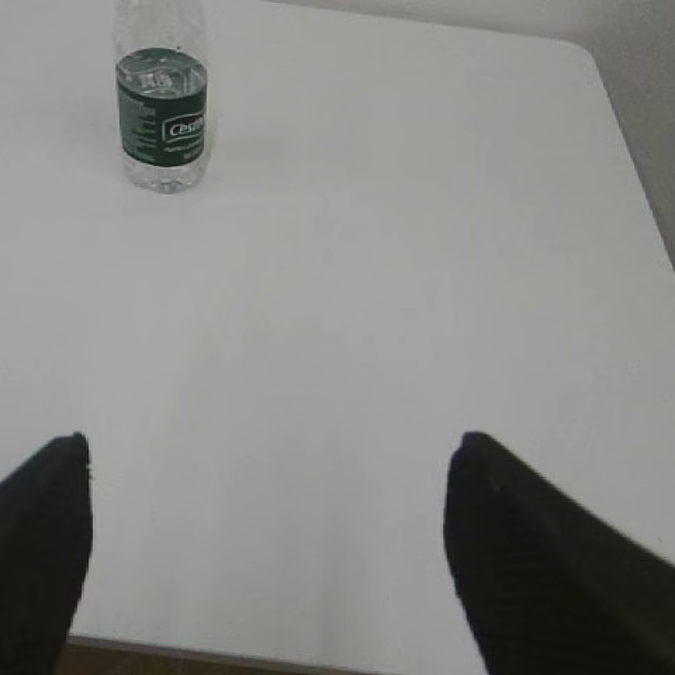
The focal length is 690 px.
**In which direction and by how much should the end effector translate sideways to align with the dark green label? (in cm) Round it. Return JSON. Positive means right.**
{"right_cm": -6}

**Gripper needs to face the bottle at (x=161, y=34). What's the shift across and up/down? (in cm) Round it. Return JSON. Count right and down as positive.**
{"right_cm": -6, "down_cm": -5}

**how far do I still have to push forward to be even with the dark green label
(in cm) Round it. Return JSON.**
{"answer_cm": 36}

